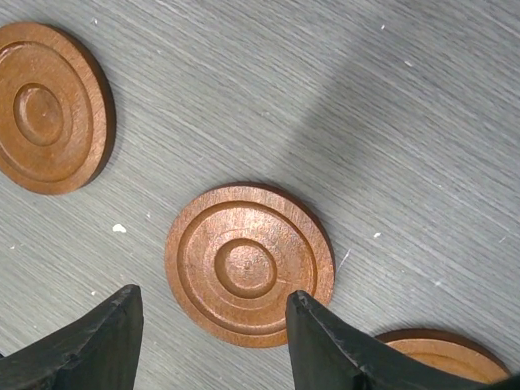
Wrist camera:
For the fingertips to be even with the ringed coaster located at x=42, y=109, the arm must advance 16.9 cm.
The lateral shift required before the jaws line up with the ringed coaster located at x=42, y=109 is 11.4 cm to the left.
